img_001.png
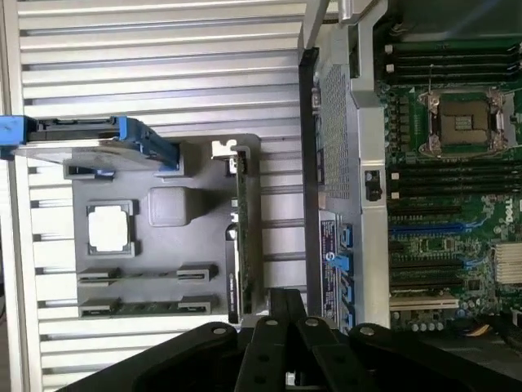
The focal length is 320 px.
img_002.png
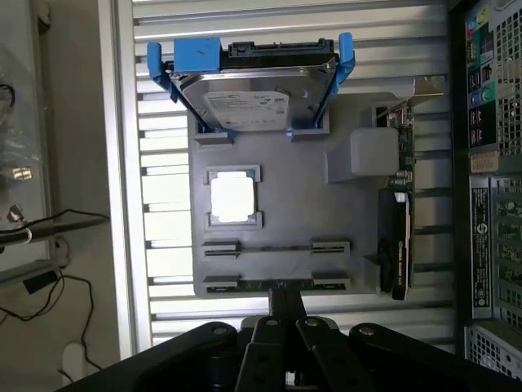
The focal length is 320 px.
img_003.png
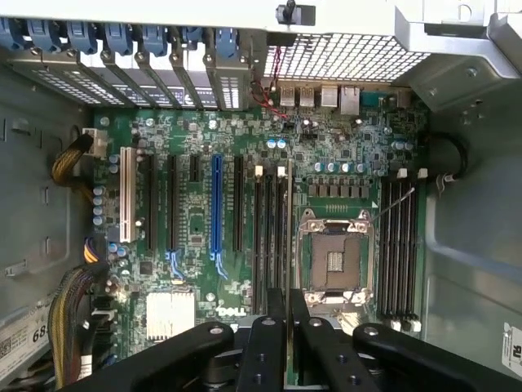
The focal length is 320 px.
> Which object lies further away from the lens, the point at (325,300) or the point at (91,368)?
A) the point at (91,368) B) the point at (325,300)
B)
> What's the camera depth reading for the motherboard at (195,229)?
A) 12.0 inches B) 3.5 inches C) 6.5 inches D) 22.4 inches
A)
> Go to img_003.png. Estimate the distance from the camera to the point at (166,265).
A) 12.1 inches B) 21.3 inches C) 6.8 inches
A)
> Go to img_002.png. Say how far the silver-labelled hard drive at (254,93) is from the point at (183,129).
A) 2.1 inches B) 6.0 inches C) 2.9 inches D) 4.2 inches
B)
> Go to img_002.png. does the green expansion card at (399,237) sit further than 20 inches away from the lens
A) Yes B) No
B)
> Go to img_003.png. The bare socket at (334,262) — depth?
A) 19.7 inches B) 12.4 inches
B)
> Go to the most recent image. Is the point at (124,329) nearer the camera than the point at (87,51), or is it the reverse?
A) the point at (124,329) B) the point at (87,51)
B)
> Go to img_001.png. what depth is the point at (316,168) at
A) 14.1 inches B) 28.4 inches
A)
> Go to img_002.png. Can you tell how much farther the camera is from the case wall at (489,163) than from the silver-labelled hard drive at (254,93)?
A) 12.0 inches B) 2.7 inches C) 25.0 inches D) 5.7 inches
B)
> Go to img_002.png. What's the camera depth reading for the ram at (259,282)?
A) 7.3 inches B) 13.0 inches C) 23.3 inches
B)
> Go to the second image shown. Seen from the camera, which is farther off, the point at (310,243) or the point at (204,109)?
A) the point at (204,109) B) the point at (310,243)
B)
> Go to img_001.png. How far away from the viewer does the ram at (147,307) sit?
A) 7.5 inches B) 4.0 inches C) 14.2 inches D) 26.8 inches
C)
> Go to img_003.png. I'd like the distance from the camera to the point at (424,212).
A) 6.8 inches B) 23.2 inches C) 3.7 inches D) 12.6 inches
D)
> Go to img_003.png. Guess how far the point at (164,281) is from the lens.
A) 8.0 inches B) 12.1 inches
B)
